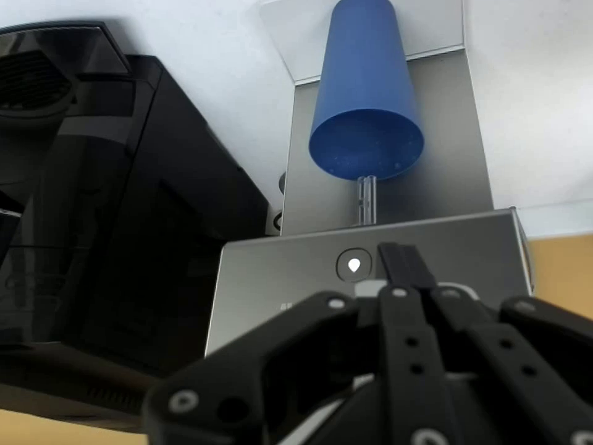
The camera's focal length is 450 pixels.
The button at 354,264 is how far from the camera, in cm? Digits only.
26.0

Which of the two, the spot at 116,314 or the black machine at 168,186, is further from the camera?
black machine at 168,186

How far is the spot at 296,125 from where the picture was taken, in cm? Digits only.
46.2

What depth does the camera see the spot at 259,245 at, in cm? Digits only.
29.1

